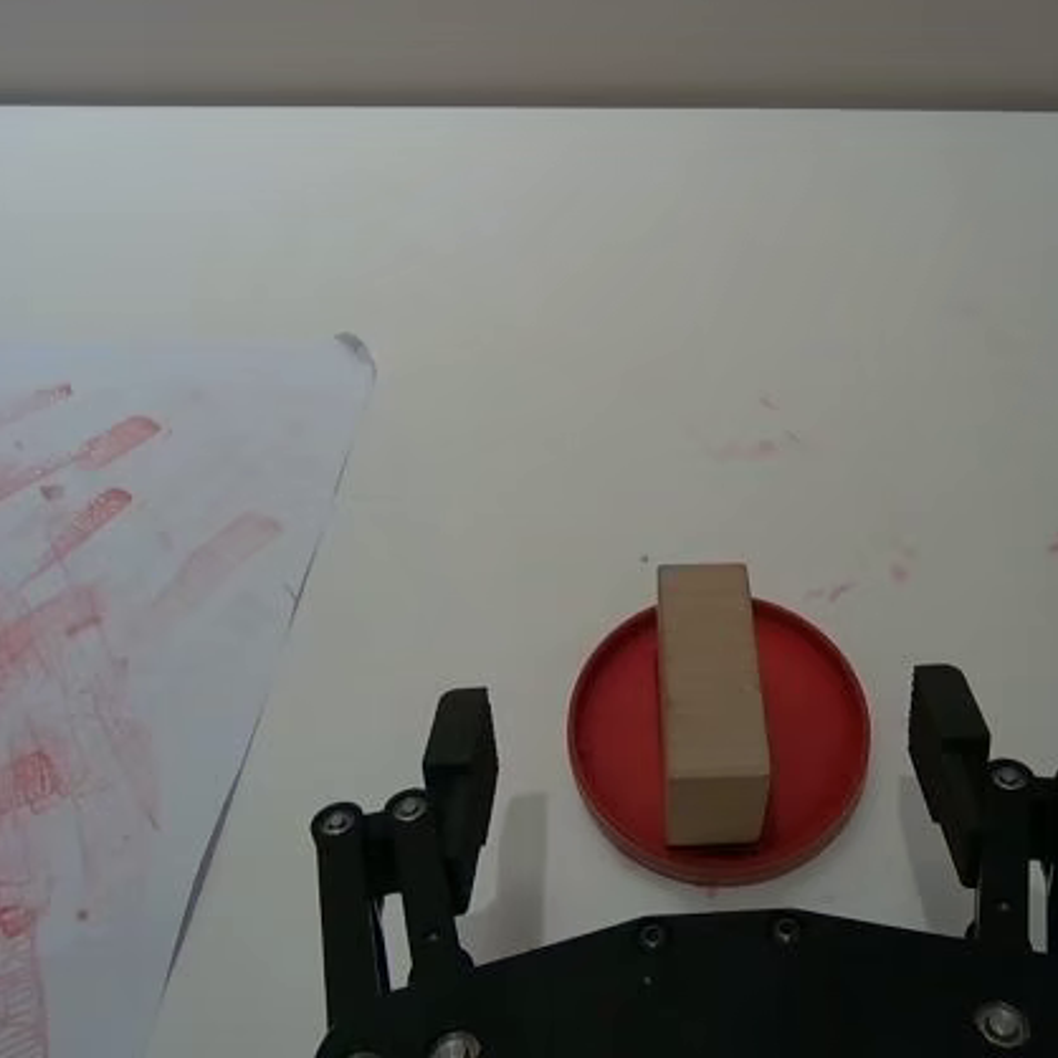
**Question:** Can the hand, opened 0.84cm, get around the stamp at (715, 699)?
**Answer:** No.

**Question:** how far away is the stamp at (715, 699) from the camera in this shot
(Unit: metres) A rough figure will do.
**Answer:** It's roughly 0.19m from the lens.

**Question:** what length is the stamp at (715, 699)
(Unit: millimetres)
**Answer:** My estimate is 55mm.

